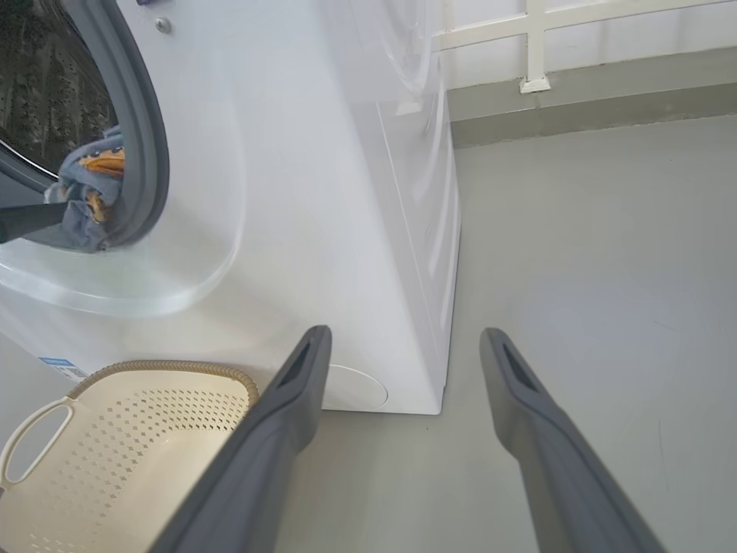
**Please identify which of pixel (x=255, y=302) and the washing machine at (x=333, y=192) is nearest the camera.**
The washing machine at (x=333, y=192).

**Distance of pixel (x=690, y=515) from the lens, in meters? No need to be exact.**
0.31 m.

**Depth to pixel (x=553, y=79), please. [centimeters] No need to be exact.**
90 cm.

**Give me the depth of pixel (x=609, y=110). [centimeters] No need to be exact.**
77 cm.

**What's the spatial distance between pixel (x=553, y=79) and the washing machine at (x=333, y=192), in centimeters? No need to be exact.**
93 cm.

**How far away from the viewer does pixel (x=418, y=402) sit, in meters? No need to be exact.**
0.42 m.

